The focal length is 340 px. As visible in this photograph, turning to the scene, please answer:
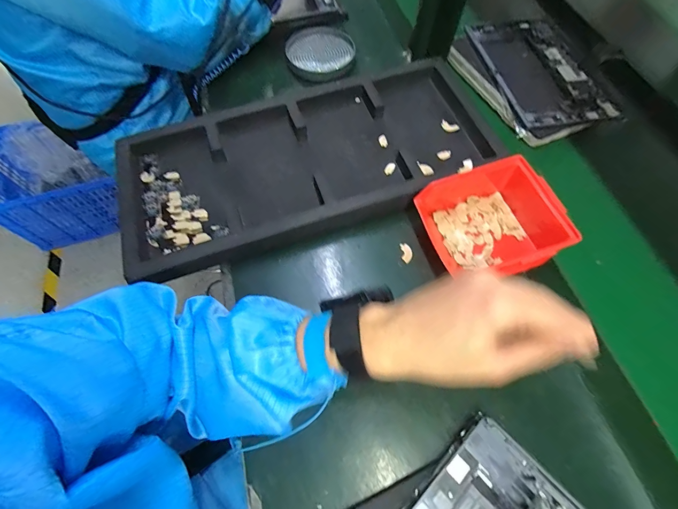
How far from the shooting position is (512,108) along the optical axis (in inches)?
19.76

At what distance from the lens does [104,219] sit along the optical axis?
3.936 ft

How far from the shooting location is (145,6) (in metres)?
0.448

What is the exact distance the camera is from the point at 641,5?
1143mm

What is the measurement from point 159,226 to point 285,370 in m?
0.271

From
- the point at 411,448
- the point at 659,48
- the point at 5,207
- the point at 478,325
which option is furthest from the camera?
the point at 659,48

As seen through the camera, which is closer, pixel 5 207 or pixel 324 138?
pixel 324 138

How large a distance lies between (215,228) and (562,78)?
1.886 ft

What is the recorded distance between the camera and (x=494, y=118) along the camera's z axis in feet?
1.638

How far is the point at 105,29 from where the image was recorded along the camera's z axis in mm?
505

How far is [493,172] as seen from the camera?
1.298 feet

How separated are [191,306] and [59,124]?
1.913 ft

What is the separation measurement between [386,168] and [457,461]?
0.339 meters

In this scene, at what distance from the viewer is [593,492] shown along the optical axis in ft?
1.022

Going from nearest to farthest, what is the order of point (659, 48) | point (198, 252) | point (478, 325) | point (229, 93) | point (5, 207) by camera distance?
point (478, 325) < point (198, 252) < point (229, 93) < point (5, 207) < point (659, 48)

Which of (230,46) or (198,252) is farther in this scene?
(230,46)

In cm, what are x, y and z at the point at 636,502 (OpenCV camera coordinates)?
(27.0, 22.5, 30.4)

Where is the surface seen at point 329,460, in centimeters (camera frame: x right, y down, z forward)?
(-0.9, 19.7, 32.0)

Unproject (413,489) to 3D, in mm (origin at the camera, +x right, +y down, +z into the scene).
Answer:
(67, 210, 300)

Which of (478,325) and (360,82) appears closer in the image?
(478,325)

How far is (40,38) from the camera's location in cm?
50.3

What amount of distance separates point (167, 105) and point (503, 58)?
58.9cm

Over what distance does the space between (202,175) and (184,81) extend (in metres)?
0.240
